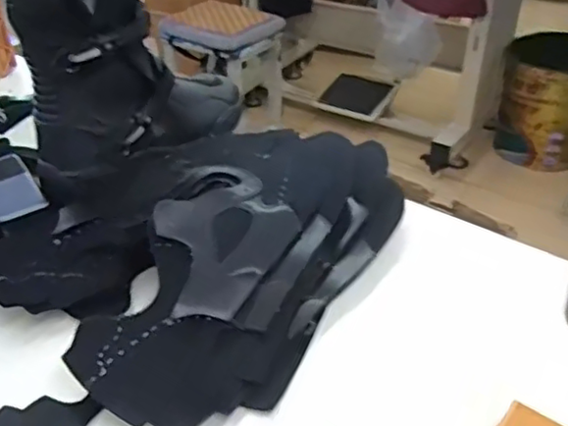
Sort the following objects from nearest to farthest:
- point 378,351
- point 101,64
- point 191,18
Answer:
point 378,351 < point 101,64 < point 191,18

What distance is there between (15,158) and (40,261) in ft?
0.598

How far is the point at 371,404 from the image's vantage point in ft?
1.618

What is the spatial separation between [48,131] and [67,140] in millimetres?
24

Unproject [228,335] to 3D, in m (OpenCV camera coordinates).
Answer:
(-0.045, 0.095, 0.503)

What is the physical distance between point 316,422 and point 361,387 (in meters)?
0.048

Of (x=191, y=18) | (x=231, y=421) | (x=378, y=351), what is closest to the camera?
(x=231, y=421)

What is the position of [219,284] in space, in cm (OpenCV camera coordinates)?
(-5.3, 5.7, 51.9)

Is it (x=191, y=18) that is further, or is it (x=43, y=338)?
(x=191, y=18)

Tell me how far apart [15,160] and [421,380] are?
484 millimetres

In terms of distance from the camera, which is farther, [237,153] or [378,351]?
[237,153]

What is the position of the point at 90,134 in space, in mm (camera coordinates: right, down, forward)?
(-204, -82, 651)

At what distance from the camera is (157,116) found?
69.9 cm

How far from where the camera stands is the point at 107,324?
49.8cm

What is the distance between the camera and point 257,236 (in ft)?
1.839

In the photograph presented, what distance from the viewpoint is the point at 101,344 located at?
48.6 cm

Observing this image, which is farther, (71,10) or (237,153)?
(237,153)

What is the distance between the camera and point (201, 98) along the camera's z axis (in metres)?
0.784

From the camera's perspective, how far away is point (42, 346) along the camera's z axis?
53.3 centimetres

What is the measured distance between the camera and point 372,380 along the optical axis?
0.510 m

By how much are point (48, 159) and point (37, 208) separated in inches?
2.70

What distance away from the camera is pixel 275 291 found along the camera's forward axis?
53.1cm

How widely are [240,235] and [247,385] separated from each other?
0.429 feet
